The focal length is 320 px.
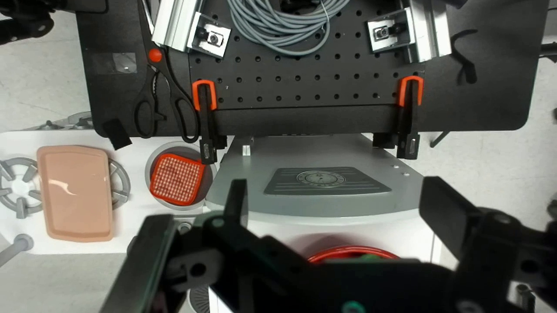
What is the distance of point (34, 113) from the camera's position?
1114mm

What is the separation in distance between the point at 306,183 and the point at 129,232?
56.5cm

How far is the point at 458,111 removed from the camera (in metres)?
0.441

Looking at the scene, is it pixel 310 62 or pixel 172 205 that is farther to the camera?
pixel 172 205

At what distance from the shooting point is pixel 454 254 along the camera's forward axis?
13.3 centimetres

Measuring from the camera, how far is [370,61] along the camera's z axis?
1.341 ft

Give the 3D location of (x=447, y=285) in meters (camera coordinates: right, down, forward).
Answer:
(0.042, 0.032, 0.078)

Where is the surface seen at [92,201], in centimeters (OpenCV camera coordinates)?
(-40.6, 9.9, 70.0)

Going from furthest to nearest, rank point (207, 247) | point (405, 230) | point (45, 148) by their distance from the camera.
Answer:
1. point (45, 148)
2. point (405, 230)
3. point (207, 247)

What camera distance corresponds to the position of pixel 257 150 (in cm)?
51.3

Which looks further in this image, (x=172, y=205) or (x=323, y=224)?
(x=172, y=205)

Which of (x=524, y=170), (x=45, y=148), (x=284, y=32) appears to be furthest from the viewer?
(x=524, y=170)

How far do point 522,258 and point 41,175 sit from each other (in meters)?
0.820

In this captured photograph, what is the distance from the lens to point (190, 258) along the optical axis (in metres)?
0.111

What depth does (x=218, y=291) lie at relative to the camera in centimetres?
11.3

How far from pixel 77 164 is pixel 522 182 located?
4.845 ft

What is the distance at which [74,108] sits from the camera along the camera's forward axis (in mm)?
1117

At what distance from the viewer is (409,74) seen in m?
0.414

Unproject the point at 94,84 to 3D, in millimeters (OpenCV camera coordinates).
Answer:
(-242, -95, 421)

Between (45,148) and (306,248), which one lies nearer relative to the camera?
(306,248)

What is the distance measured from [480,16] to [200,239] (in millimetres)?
464

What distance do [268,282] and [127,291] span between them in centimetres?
3.7

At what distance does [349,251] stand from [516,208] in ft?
4.295
